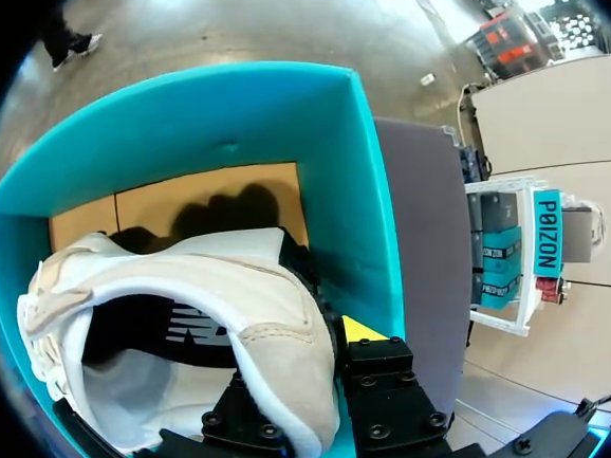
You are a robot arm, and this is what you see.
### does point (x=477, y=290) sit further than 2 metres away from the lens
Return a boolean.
false

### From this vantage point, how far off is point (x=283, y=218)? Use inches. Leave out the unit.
9.2

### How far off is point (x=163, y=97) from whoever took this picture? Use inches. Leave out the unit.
3.4

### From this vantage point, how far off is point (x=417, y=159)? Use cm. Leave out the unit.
30.3

